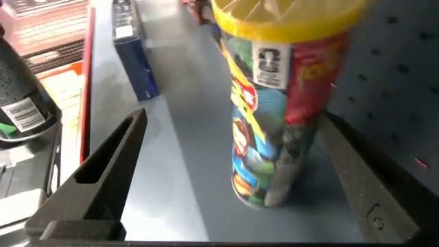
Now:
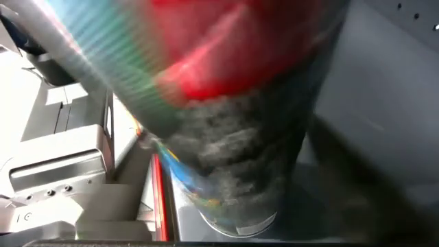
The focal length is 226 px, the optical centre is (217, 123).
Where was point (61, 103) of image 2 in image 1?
[4, 167]
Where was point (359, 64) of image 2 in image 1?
hidden
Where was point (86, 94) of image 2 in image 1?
[32, 156]
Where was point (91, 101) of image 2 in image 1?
[37, 163]
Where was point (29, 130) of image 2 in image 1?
out of view
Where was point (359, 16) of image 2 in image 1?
hidden
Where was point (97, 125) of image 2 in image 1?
[39, 190]
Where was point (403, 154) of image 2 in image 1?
[272, 224]
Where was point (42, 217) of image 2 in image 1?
out of view
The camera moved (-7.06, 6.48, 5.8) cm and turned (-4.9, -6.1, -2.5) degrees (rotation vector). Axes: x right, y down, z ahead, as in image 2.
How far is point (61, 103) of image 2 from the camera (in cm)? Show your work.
In image 1: (4, 167)
Lens distortion: small
Without the rotation = (4, 167) rotated by (4.9, 6.1, 2.5) degrees = (46, 136)
Shift in y = 136 - 103 = 33 px
Pixels from centre = 136 - 123 = 13 px
Depth = (focal length * move down - pixels from centre * move ahead) / shift = (226 * 6.48 - 13 * 5.8) / 33 = (1464.48 - 75.4) / 33 = 1389.08 / 33 = 42.1 cm
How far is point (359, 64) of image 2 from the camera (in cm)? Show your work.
In image 1: hidden, so can't triangulate
Depth ≈ 23.9 cm
